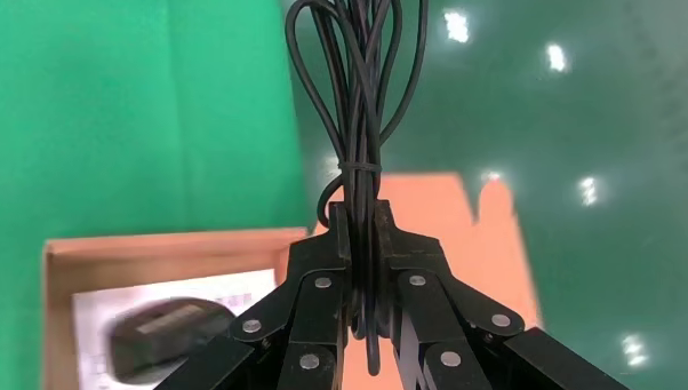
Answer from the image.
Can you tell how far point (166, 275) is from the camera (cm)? about 34.1 cm
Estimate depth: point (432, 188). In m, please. about 0.420 m
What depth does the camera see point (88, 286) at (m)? about 0.319 m
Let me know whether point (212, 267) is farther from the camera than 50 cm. no
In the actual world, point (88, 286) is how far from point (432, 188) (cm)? about 27.0 cm
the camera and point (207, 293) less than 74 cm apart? yes
